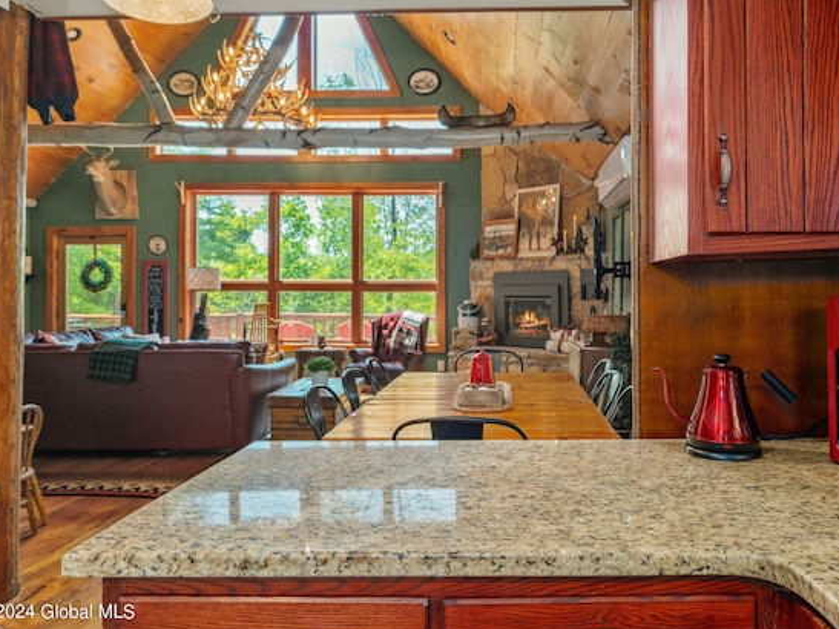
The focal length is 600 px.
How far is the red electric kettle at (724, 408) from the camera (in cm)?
116.9
